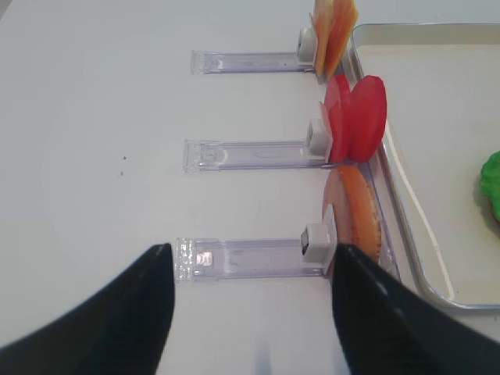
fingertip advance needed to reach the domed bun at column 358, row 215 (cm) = 12
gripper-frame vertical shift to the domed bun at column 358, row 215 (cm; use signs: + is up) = -5
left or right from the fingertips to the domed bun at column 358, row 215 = right
